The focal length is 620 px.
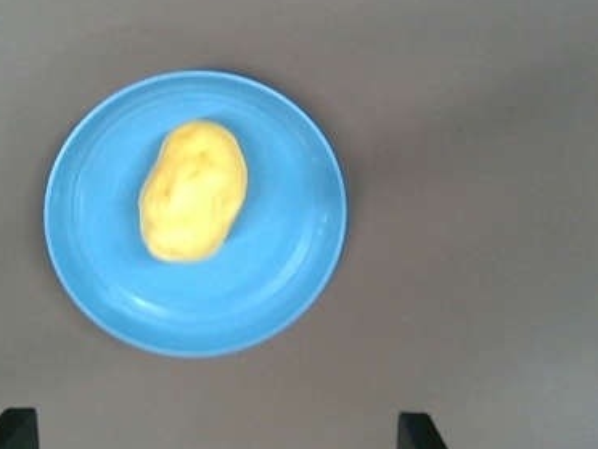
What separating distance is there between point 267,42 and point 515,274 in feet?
0.873

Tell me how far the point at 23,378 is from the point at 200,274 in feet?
0.505

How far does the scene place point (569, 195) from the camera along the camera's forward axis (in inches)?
19.21

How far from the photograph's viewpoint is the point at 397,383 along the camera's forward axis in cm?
51.5

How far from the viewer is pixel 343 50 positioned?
0.418 meters

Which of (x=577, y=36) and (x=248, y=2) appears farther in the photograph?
(x=577, y=36)

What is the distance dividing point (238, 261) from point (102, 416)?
16.3 centimetres

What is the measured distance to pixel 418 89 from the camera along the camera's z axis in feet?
1.433

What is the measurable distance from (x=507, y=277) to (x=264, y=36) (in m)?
0.267

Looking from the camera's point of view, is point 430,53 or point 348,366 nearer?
point 430,53

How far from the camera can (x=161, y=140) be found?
0.407 m

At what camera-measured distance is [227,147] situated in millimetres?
390

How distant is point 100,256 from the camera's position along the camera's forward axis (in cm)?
42.5

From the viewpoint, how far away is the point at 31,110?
39.1 centimetres

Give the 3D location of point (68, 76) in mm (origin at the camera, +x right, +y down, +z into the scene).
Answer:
(-149, -95, 388)

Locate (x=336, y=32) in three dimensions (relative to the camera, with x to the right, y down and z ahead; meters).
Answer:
(0.025, -0.128, 0.413)

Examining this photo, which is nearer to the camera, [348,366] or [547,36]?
[547,36]
